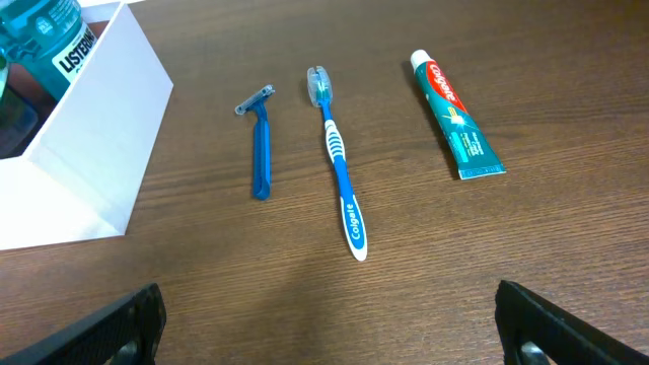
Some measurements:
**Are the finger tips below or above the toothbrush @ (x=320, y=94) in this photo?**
below

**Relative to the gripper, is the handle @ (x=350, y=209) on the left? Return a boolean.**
false

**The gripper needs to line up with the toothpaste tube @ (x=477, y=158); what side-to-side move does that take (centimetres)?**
11.5 centimetres right

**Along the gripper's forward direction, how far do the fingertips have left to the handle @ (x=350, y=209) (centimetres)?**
13.4 centimetres

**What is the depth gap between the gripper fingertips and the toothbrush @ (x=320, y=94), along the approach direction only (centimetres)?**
23.9 centimetres

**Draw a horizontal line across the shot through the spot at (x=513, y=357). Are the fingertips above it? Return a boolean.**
true

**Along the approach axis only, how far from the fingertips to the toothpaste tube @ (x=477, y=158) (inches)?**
6.2 inches

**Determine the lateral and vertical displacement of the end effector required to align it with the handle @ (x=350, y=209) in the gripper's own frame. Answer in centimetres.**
2.0 centimetres right and 4.4 centimetres down

